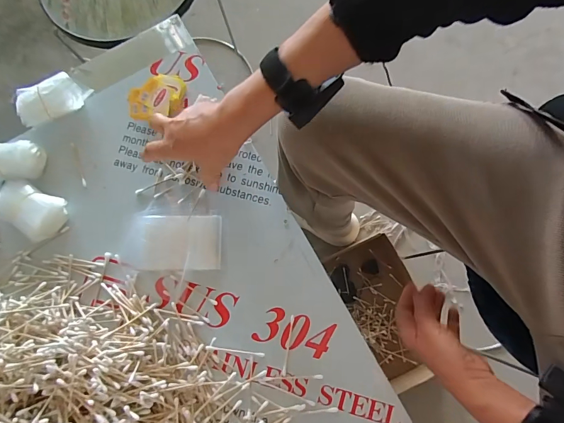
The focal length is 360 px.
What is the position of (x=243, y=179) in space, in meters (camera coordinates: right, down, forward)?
(-0.053, -0.043, 0.483)

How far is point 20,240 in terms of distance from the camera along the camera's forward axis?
48.3 centimetres

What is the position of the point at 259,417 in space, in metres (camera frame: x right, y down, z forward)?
(-0.027, 0.244, 0.422)

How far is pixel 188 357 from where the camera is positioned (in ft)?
1.439

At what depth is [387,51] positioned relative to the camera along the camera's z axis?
12.78 inches

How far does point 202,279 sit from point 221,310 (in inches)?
1.81

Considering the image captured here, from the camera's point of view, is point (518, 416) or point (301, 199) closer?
point (518, 416)

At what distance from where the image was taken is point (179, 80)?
19.89 inches

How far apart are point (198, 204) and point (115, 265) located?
137mm

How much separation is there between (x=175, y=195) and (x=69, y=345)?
0.697 ft

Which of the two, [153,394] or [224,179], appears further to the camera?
[224,179]

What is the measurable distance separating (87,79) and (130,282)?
12.31 inches

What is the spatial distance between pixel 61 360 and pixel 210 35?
92.2cm

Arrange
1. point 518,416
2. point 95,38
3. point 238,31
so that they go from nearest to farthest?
point 518,416 → point 95,38 → point 238,31

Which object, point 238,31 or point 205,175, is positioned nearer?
point 205,175

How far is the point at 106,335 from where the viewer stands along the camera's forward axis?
0.417m

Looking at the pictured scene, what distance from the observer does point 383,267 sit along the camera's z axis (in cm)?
89.7

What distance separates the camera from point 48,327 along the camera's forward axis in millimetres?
418

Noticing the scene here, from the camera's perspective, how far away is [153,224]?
46.3 centimetres

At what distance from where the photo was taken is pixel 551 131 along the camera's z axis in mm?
365

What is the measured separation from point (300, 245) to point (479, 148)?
230 mm

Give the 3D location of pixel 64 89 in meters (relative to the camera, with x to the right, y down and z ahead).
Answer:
(-0.302, -0.169, 0.491)

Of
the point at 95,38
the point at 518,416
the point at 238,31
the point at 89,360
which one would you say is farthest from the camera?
the point at 238,31
